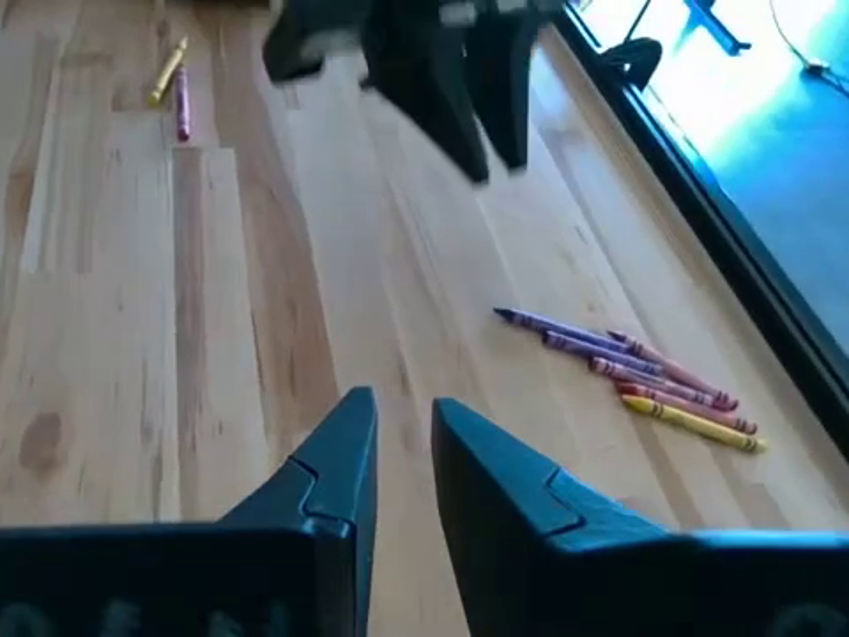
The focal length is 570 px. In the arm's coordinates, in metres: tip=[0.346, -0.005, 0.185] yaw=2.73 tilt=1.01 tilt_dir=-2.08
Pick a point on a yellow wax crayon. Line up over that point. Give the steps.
Yellow wax crayon: pixel (642, 406)
Going straight down, the gripper lands at: (320, 611)
Gap right in the picture: about 0.195 m
Gap up in the picture: about 0.121 m
Picture right, in the arm's axes = (cos(yaw), sin(yaw)) = (cos(2.73), sin(2.73)) = (-0.916, 0.400)
Picture up, in the arm's axes = (-sin(yaw), cos(yaw)) = (-0.400, -0.916)
Move = gap right * picture right + gap up * picture up = 0.195 * (-0.916, 0.400) + 0.121 * (-0.400, -0.916) = (-0.227, -0.033) m
New position = tip + move = (0.346, -0.005) + (-0.227, -0.033) = (0.119, -0.038) m
Distance to move = sqrt((-0.227)^2 + (-0.033)^2) = 0.229 m
Lined up before the move (within 0.02 m)? 0.229 >= 0.02, so no
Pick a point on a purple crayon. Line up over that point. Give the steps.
Purple crayon: pixel (556, 342)
Going straight down, the gripper lands at: (320, 611)
Gap right in the picture: about 0.145 m
Gap up in the picture: about 0.163 m
Picture right, in the arm's axes = (cos(yaw), sin(yaw)) = (cos(2.73), sin(2.73)) = (-0.916, 0.400)
Picture up, in the arm's axes = (-sin(yaw), cos(yaw)) = (-0.400, -0.916)
Move = gap right * picture right + gap up * picture up = 0.145 * (-0.916, 0.400) + 0.163 * (-0.400, -0.916) = (-0.198, -0.091) m
New position = tip + move = (0.346, -0.005) + (-0.198, -0.091) = (0.148, -0.096) m
Distance to move = sqrt((-0.198)^2 + (-0.091)^2) = 0.218 m
Lined up before the move (within 0.02 m)? 0.218 >= 0.02, so no
